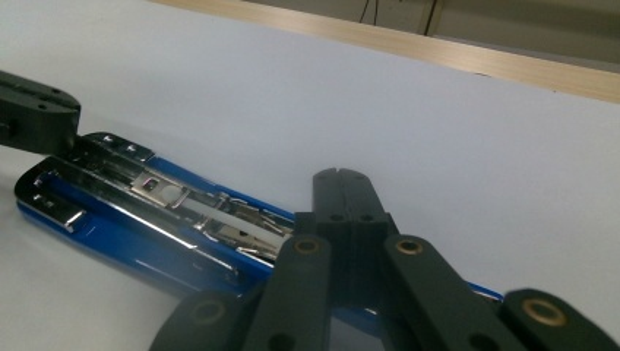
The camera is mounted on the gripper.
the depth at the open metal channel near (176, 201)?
12.6cm
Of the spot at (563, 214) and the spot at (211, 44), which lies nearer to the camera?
the spot at (563, 214)
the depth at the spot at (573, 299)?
13.4cm
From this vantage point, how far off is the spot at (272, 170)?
18.1cm
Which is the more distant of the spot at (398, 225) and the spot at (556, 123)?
the spot at (556, 123)
